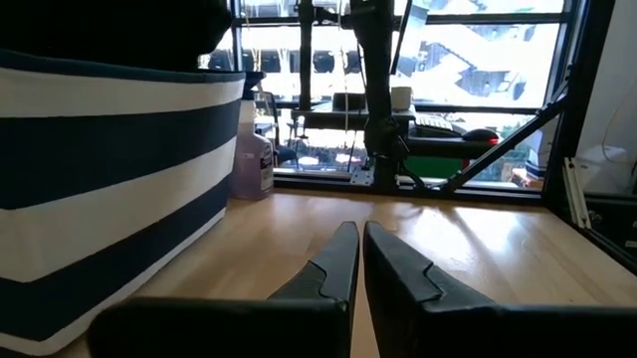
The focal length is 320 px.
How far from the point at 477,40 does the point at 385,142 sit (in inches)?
124.69

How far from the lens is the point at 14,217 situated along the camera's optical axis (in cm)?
22.4

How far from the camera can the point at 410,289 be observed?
0.06m

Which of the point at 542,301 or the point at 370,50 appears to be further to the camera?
the point at 370,50

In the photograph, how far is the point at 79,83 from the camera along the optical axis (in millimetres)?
230

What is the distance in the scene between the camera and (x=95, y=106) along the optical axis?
248 millimetres

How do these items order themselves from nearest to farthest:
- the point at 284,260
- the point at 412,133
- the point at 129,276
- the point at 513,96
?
the point at 129,276, the point at 284,260, the point at 412,133, the point at 513,96

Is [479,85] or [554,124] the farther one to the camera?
[479,85]

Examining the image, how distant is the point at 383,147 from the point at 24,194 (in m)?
0.61

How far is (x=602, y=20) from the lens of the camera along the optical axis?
593 millimetres

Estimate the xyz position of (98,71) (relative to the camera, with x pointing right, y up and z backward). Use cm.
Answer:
(-16.9, 8.4, -24.0)

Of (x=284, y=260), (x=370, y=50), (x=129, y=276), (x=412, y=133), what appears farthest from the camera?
(x=412, y=133)

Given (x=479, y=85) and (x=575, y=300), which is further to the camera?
(x=479, y=85)

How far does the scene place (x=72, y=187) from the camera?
253 mm

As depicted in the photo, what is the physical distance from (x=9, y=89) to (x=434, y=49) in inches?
144.33

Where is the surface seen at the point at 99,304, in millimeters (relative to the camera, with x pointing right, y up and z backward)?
(-220, -121, -315)

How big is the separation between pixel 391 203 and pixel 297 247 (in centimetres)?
28.3

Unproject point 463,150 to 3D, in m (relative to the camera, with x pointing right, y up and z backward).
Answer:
(0.501, 0.113, -1.135)

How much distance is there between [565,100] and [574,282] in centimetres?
38.9

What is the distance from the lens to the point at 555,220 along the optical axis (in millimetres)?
647

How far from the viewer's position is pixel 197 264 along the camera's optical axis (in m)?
0.47

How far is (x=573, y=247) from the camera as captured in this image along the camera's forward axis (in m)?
0.54
